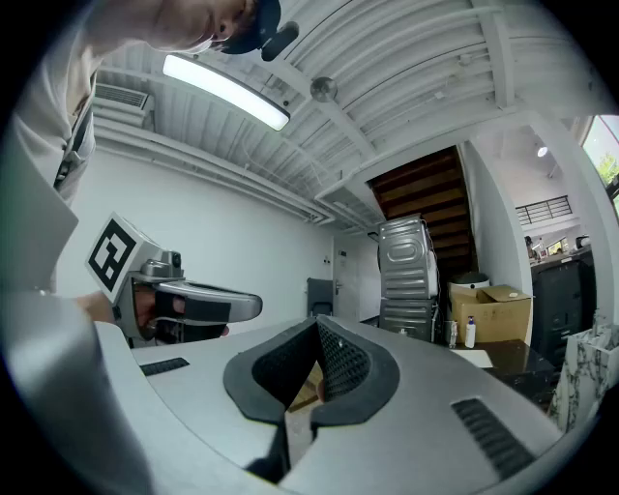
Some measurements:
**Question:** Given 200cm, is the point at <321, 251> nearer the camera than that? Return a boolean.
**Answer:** false

